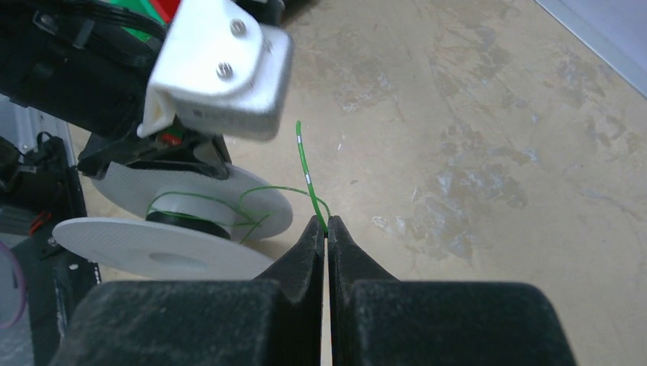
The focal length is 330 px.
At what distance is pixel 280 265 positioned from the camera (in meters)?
0.089

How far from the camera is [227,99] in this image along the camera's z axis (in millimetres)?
116

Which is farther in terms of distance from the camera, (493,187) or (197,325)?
(493,187)

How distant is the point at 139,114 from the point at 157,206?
15.5 cm

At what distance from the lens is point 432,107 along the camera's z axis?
1.387ft

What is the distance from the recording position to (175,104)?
0.122 metres

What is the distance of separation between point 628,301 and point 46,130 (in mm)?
844

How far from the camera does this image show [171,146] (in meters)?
0.159

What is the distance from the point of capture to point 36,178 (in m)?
0.470

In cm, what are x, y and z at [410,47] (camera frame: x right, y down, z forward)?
(11.2, -19.6, 45.8)

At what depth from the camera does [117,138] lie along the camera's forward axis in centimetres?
16.0

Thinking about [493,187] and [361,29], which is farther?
[361,29]

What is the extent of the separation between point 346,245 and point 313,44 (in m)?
0.458

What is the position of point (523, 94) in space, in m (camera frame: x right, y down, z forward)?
(0.237, -0.115, 0.402)

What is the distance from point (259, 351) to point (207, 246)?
234 millimetres

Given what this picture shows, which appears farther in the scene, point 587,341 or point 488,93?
point 488,93

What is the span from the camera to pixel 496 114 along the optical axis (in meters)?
0.402

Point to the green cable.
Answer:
(306, 170)
